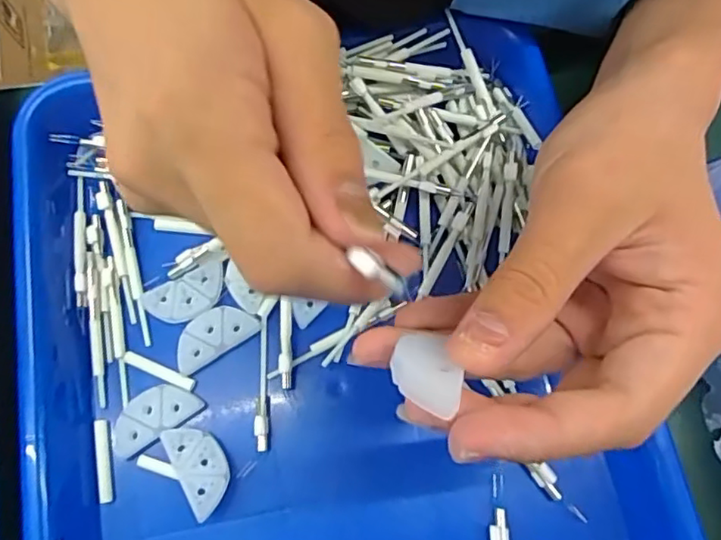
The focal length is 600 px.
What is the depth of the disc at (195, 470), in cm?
24.8
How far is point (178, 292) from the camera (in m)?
0.27
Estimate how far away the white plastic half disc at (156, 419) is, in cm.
25.8
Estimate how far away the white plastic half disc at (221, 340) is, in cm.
26.8
